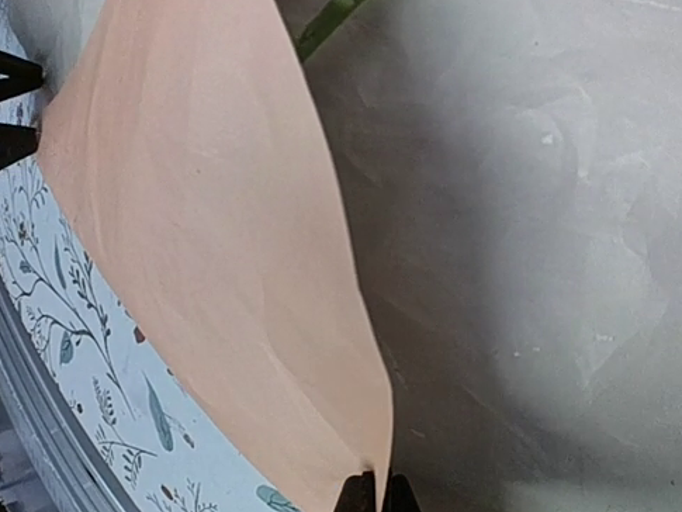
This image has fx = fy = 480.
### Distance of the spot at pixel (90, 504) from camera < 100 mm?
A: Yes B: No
B

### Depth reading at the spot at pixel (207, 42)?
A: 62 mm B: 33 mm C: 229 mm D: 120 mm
D

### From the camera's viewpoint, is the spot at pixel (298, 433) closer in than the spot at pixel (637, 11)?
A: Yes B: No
B

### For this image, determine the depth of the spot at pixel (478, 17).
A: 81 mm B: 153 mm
A

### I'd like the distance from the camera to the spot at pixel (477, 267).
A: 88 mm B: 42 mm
A

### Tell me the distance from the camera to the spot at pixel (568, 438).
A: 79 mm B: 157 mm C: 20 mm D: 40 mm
A

